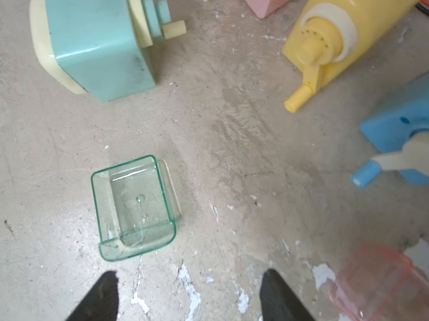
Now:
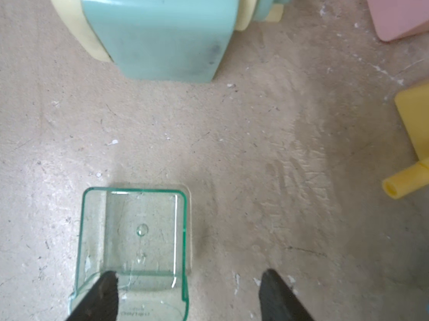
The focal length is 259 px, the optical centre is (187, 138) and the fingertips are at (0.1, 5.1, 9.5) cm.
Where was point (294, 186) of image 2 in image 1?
[235, 133]
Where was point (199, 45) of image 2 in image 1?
[126, 60]
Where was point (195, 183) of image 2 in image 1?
[167, 155]
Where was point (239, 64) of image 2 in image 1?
[173, 68]
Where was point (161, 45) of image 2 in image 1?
[107, 68]
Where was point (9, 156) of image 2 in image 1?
[41, 181]
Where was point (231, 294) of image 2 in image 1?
[214, 222]
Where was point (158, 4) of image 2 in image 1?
[94, 47]
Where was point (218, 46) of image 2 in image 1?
[137, 57]
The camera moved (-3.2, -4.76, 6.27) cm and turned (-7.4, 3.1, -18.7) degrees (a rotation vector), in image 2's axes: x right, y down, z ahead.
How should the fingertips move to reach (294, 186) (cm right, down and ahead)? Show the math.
In image 1: (235, 133)
Lens distortion: small
With the camera's turn undone = (235, 133) rotated by (7.4, -3.1, 18.7) degrees = (226, 114)
Shift in y = 114 - 186 = -72 px
Pixels from centre = 114 - 138 = -24 px
Depth = (focal length × move down - pixels from centre × move ahead) / shift = (259 × (-4.76) - (-24) × 6.27) / (-72) = (-1232.84 - (-150.48)) / (-72) = -1082.36 / (-72) = 15.0 cm
Right of the camera ≈ 6.2 cm
Down from the camera ≈ 2.6 cm
Offset = (right, down, depth) - fingertips = (6.2, 2.6, 15.0) - (0.1, 5.1, 9.5) = (6.1, -2.5, 5.5) cm
If I closed now, would that point be between the fingertips? no
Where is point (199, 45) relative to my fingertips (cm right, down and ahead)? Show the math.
In image 1: (126, 60)
Lens distortion: small
With the camera's turn undone = (126, 60) rotated by (7.4, -3.1, 18.7) degrees = (143, 2)
Shift in x = 143 - 199 = -56 px
Pixels from centre = 143 - 187 = -44 px
Depth = (focal length × move right - pixels from centre × move ahead) / shift = (259 × (-3.2) - (-44) × 6.27) / (-56) = (-828.8 - (-275.88)) / (-56) = -552.92 / (-56) = 9.9 cm
Right of the camera ≈ 0.5 cm
Down from the camera ≈ -3.3 cm
Offset = (right, down, depth) - fingertips = (0.5, -3.3, 9.9) - (0.1, 5.1, 9.5) = (0.4, -8.4, 0.4) cm
If I closed now, would that point be between the fingertips? no
